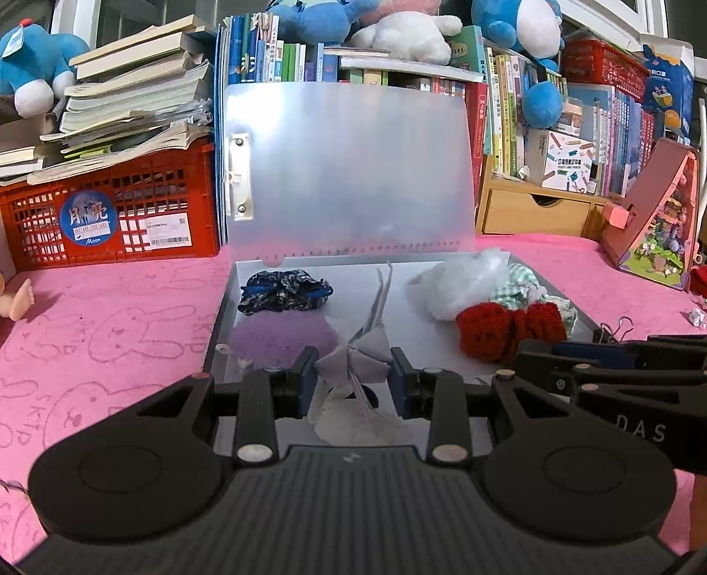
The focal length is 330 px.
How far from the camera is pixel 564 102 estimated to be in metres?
0.419

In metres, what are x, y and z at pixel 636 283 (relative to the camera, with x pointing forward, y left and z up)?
(0.381, -0.449, -0.008)

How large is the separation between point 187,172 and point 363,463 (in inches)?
14.82

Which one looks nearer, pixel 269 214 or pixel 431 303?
pixel 431 303

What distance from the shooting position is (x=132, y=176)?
32.1 cm

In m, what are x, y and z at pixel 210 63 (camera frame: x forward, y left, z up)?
(0.309, 0.173, 0.258)

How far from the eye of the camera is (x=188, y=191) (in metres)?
0.348

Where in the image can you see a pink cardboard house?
[659,212]

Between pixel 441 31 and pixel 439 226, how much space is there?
1.044 feet

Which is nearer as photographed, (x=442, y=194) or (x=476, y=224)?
(x=442, y=194)

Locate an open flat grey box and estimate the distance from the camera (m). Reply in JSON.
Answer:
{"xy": [230, 310], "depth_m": 0.255}

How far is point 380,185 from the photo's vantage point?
39.6cm

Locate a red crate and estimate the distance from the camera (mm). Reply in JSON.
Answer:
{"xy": [111, 208], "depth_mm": 333}

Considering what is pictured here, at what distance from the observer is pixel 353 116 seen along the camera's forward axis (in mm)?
366

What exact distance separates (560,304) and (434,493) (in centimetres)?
25.0

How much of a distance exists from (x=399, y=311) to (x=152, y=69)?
0.378 m

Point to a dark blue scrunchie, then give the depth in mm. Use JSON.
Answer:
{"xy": [283, 292], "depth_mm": 215}

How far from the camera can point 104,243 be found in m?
0.350

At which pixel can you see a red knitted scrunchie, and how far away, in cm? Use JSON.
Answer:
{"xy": [508, 332], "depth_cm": 22.1}

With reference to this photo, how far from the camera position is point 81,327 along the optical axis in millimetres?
239

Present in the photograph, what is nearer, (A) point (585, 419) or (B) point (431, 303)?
(A) point (585, 419)

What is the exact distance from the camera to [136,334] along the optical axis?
243mm
